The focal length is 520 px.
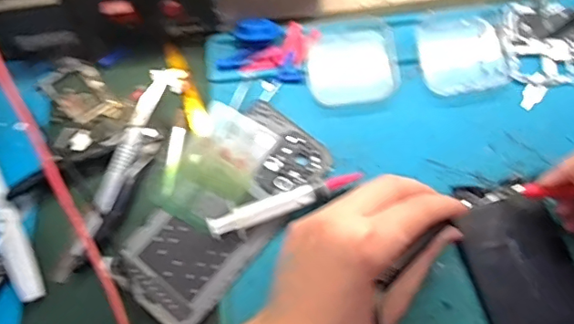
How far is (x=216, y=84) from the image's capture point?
390mm

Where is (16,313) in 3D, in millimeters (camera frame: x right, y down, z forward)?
(-175, 98, 331)

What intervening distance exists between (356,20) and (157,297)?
0.247m

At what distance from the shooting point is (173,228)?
344 millimetres

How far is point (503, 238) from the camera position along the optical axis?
332 mm

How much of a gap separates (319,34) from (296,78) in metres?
0.040

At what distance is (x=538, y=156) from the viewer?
1.176 ft

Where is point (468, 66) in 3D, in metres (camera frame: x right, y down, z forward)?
(0.133, -0.070, 0.382)

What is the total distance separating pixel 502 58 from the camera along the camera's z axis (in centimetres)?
38.2

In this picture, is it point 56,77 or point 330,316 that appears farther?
point 56,77

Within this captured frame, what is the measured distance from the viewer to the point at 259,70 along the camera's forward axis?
1.278 ft

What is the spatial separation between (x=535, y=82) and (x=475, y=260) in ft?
0.465

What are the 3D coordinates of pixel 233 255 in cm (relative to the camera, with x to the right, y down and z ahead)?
(-3.5, 6.1, 33.9)

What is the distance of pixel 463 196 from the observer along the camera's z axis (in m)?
0.346

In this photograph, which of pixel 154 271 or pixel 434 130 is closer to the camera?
pixel 154 271

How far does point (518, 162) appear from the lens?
359 millimetres

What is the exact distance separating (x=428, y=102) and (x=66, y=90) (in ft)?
0.892

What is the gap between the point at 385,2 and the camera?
422 millimetres

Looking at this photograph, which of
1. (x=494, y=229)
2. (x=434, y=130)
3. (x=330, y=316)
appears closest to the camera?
(x=330, y=316)

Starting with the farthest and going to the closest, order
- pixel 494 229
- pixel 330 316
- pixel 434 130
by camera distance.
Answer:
pixel 434 130 > pixel 494 229 > pixel 330 316

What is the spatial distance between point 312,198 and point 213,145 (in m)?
0.080

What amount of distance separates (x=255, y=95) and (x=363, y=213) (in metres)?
0.140

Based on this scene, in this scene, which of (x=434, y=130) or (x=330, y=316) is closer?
(x=330, y=316)
